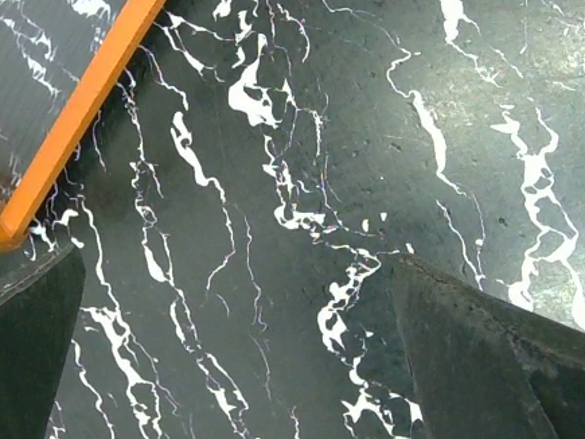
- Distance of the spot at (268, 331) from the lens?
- 13.4 in.
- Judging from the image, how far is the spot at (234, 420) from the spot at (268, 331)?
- 2.6 in.
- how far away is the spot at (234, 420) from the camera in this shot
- 13.9 in.
